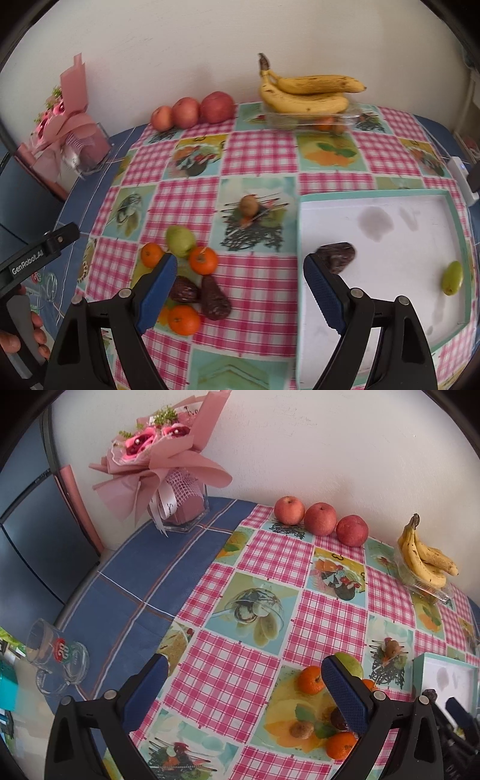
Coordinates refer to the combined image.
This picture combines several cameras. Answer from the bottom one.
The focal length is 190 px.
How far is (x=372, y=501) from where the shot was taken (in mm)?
310

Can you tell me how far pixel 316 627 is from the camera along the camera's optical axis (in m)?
0.253

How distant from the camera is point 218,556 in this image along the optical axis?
0.336m

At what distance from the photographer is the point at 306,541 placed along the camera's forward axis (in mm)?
353

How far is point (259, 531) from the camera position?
1.209ft

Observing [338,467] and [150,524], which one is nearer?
[338,467]

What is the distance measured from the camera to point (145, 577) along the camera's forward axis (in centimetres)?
32.1

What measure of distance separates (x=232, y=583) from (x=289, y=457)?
1.089 feet

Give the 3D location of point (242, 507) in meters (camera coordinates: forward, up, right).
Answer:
(0.440, 0.247, -0.002)

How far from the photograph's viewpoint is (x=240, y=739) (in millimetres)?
176

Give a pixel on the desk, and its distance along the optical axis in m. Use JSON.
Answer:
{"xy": [270, 561], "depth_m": 0.320}

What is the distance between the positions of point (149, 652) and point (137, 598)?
0.366ft

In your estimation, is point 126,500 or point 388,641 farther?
point 126,500

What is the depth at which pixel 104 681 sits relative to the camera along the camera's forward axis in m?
0.209

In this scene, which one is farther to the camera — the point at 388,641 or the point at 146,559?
the point at 146,559

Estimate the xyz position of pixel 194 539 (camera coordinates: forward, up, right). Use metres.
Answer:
(0.374, 0.135, -0.104)

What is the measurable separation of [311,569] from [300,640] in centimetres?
13.3

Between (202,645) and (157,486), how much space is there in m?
0.249
